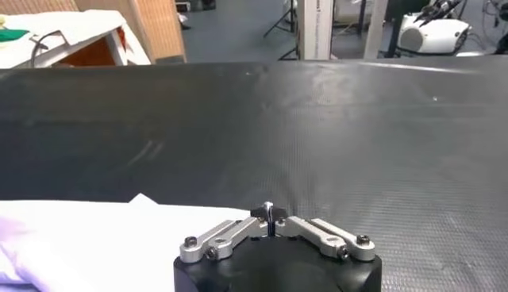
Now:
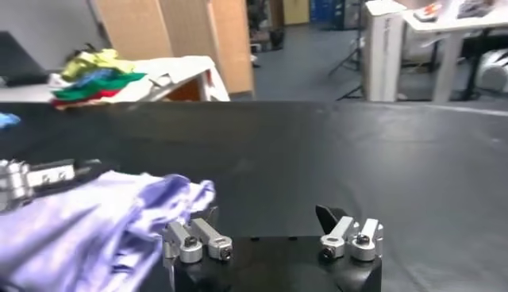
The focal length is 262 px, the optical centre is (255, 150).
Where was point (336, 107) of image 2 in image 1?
[266, 68]
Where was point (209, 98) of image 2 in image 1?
[125, 64]
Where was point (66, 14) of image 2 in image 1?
out of view
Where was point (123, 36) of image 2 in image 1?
out of view
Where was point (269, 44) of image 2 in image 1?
[199, 2]
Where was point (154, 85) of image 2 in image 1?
[37, 46]
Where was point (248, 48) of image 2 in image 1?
[174, 6]
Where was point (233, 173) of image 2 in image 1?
[135, 160]
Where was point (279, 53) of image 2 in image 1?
[210, 13]
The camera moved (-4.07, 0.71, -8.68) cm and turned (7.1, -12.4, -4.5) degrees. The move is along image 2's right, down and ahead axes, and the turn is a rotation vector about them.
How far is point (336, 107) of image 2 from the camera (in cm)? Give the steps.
Same point in image 1: (266, 68)
Lens distortion: small
Without the rotation = (266, 68) rotated by (-7.1, 12.4, 4.5) degrees = (328, 104)
Parallax in x = 328 − 336 = -8 px, too small to triangulate
Depth ≈ 55.2 cm
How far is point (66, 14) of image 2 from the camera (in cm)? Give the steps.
Same point in image 1: out of view, so can't triangulate
Depth ≈ 330.8 cm
